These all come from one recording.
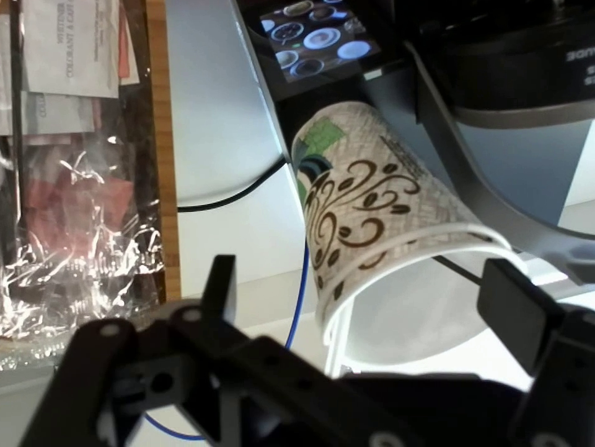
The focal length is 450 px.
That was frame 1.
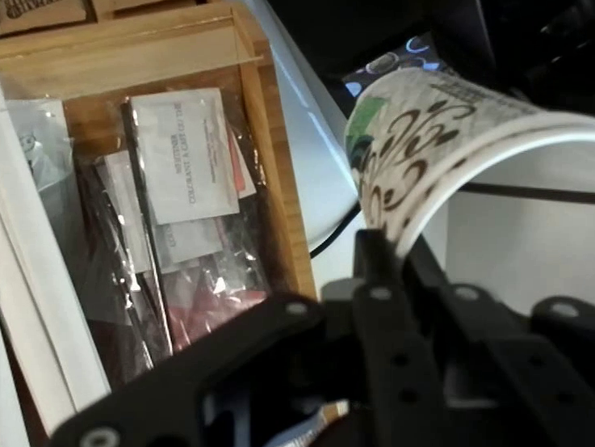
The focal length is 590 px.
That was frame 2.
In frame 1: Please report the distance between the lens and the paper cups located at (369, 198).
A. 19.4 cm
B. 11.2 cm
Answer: A. 19.4 cm
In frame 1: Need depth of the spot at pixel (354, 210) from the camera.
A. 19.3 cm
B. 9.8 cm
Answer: A. 19.3 cm
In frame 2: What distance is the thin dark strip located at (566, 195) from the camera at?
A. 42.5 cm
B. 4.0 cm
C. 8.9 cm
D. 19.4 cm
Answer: D. 19.4 cm
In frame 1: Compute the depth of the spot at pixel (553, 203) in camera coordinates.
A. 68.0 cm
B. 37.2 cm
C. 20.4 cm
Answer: B. 37.2 cm
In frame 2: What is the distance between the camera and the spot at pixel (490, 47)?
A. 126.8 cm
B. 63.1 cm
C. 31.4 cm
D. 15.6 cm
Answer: C. 31.4 cm
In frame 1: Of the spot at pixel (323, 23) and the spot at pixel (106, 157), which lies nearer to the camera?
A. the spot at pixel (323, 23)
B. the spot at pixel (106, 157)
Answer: B. the spot at pixel (106, 157)
